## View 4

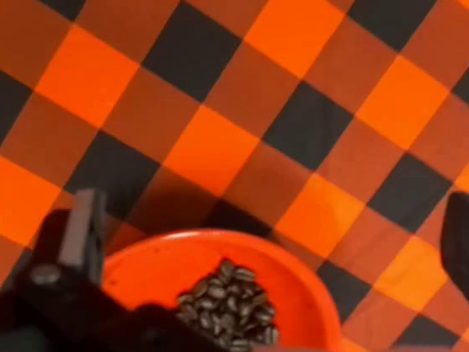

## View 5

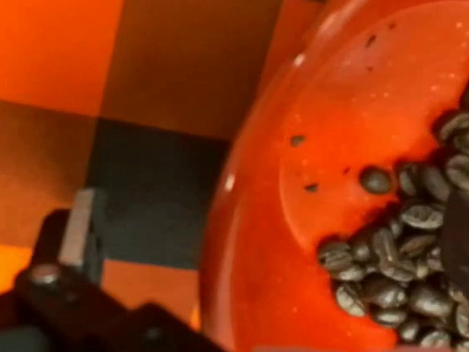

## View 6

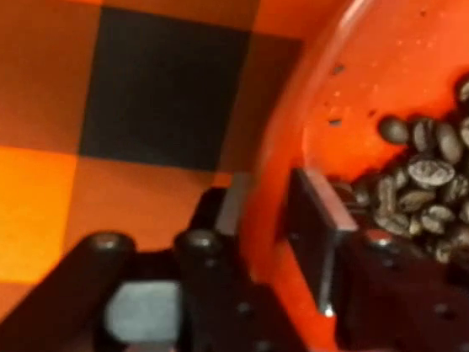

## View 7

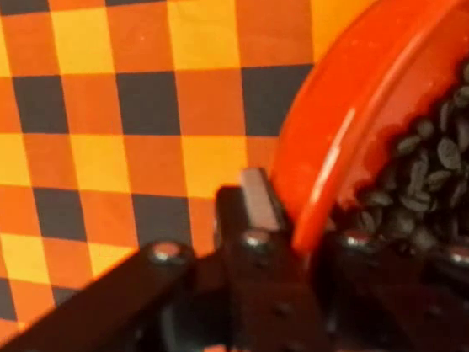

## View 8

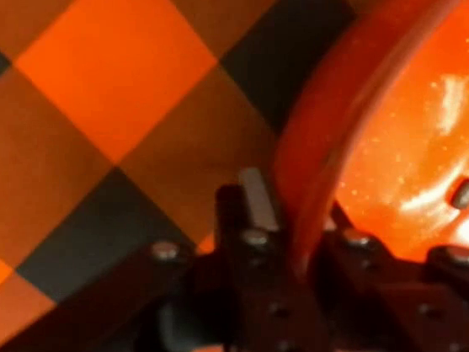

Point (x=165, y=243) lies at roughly 0.121 m from the camera.
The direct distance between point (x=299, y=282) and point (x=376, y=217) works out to 0.112 m.
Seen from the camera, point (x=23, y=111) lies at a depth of 0.152 m.
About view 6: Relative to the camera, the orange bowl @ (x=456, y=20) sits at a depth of 0.168 m.
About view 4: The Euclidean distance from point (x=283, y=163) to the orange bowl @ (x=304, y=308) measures 0.081 m.
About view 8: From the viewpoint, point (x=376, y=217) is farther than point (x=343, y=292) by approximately 0.090 m.
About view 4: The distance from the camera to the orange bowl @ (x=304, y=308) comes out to 0.352 m.
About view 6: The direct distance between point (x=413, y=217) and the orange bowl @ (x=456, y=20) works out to 0.056 m.
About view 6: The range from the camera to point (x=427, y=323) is 0.105 m.
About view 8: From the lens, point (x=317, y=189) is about 0.131 m away.
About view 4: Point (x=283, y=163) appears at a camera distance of 0.356 m.
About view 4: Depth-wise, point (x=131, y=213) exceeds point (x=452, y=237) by 0.178 m.
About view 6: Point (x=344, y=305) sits 0.140 m from the camera.
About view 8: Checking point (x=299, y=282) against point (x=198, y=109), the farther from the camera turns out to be point (x=198, y=109).
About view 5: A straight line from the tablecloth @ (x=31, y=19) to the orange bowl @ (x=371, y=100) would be 0.091 m long.
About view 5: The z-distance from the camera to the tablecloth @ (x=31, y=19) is 0.140 m.
